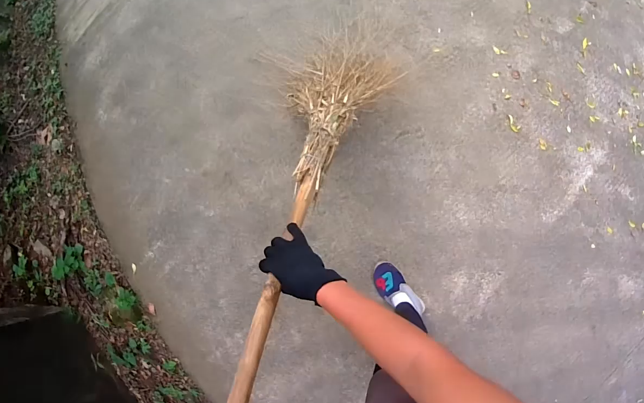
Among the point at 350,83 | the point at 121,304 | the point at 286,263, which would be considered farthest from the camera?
the point at 121,304

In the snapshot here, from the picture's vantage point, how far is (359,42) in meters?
1.160

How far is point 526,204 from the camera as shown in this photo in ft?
3.586

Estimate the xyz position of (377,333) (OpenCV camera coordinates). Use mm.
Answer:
(64, 164, 389)

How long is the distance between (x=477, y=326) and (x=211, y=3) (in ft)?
6.140

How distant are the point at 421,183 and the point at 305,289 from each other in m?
0.786

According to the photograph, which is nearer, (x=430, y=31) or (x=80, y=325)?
(x=430, y=31)

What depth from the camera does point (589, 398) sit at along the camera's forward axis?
3.188 feet

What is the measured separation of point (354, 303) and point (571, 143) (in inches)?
47.39

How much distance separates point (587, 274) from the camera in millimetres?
1031

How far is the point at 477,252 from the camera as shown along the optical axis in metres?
1.130

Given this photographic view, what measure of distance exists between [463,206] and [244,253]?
2.742 ft

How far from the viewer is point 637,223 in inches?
38.76

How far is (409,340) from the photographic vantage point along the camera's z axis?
354mm

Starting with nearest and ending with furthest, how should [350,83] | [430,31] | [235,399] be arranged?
[235,399], [350,83], [430,31]

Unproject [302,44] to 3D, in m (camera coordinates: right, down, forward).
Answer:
(-0.095, -0.628, 1.249)

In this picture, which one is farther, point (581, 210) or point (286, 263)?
point (581, 210)

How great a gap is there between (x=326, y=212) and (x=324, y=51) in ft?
1.998

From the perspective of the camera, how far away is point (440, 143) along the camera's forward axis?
1.166m

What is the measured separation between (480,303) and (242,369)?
3.192 feet

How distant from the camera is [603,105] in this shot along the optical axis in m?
1.031

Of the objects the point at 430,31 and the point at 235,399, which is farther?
the point at 430,31

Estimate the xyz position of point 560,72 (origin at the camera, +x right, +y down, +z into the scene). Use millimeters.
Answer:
(993, -548, 1075)
